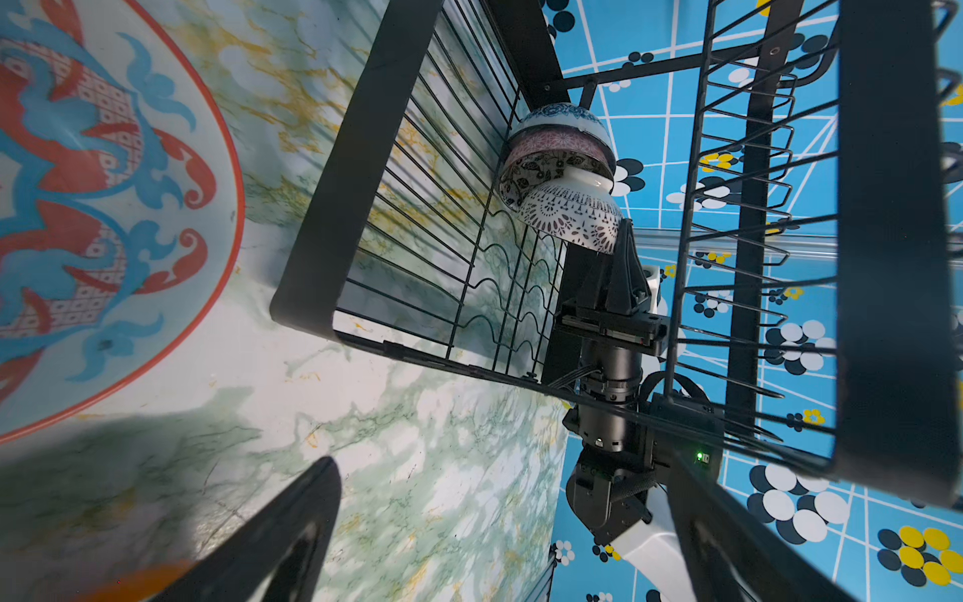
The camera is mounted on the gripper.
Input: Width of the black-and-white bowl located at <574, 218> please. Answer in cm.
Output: Best guess: 8.8 cm.
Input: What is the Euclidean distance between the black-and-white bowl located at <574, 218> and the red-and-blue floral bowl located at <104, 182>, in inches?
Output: They're about 11.0 in apart.
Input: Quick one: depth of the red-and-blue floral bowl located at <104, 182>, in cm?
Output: The depth is 12.2 cm.
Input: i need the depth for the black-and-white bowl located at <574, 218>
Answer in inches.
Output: Depth: 12.0 in.
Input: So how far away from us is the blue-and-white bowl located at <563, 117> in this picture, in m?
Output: Close to 0.319 m.
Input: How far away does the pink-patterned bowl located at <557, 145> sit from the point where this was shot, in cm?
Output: Depth: 30.9 cm.
